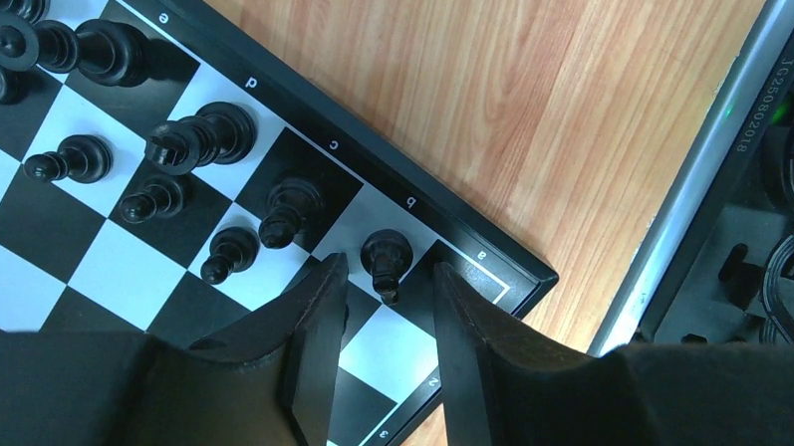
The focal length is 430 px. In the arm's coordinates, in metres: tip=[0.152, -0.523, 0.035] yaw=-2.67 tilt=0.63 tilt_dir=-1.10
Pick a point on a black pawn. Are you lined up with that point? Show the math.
Black pawn: pixel (82, 159)
Spot straight below the gripper: (388, 264)
Gap right in the picture: about -0.095 m
Gap up in the picture: about 0.036 m
Picture right, in the arm's axes = (cos(yaw), sin(yaw)) = (cos(-2.67), sin(-2.67)) = (-0.891, -0.454)
Picture up, in the arm's axes = (-sin(yaw), cos(yaw)) = (0.454, -0.891)
Move = gap right * picture right + gap up * picture up = -0.095 * (-0.891, -0.454) + 0.036 * (0.454, -0.891) = (0.101, 0.011) m
Goal = tip + move = (0.152, -0.523) + (0.101, 0.011) = (0.253, -0.512) m
Length of the move = sqrt(0.101^2 + 0.011^2) = 0.102 m
Lined up (within 0.02 m)? 0.102 >= 0.02, so no
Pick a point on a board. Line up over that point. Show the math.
Board: pixel (70, 269)
Spot straight below the gripper: (388, 264)
Gap right in the picture: about -0.113 m
Gap up in the picture: about -0.004 m
Picture right, in the arm's axes = (cos(yaw), sin(yaw)) = (cos(-2.67), sin(-2.67)) = (-0.891, -0.454)
Picture up, in the arm's axes = (-sin(yaw), cos(yaw)) = (0.454, -0.891)
Move = gap right * picture right + gap up * picture up = -0.113 * (-0.891, -0.454) + (-0.004) * (0.454, -0.891) = (0.099, 0.055) m
Goal = tip + move = (0.152, -0.523) + (0.099, 0.055) = (0.251, -0.468) m
Length of the move = sqrt(0.099^2 + 0.055^2) = 0.113 m
Already lined up (within 0.02 m)? 0.113 >= 0.02, so no
